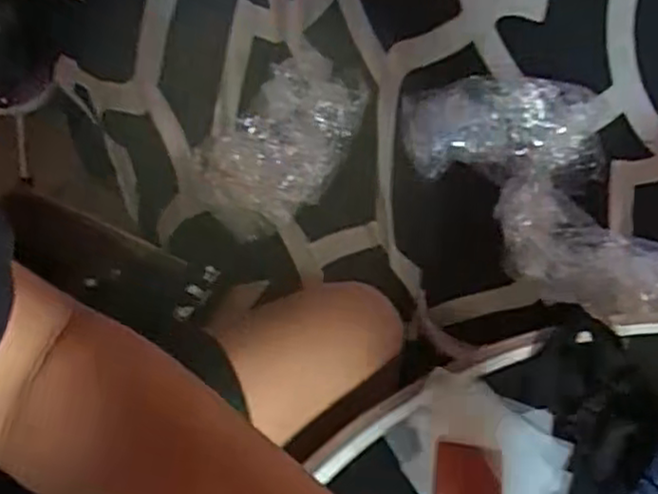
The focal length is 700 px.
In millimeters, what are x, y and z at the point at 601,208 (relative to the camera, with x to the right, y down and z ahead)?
(421, -59, 1069)

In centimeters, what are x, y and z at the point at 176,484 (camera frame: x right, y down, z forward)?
(-6.9, 10.8, 31.8)

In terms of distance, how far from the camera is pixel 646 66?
101.3 centimetres

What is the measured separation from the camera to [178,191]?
102.5 centimetres

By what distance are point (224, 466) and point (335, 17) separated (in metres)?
0.934

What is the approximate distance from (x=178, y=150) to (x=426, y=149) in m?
0.362

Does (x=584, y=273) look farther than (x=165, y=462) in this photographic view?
Yes

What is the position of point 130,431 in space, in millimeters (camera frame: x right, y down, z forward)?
(-92, 86, 328)

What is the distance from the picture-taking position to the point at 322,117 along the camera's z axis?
1035 millimetres

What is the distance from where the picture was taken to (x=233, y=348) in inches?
22.67

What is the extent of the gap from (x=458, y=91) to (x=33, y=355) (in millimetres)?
811

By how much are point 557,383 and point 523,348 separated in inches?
1.81

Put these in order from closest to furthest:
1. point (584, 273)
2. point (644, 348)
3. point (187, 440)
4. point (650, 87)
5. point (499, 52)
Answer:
point (187, 440)
point (644, 348)
point (584, 273)
point (650, 87)
point (499, 52)

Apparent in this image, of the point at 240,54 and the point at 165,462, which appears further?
the point at 240,54

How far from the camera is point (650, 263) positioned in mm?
876

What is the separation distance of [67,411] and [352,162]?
29.74 inches

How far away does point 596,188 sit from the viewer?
1.049 meters

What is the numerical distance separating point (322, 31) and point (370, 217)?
12.37 inches

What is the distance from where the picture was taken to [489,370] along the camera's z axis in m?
0.565

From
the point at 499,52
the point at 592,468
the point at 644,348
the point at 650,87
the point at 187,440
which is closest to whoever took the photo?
the point at 187,440

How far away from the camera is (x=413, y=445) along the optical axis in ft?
1.723

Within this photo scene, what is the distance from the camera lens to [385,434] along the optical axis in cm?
52.6
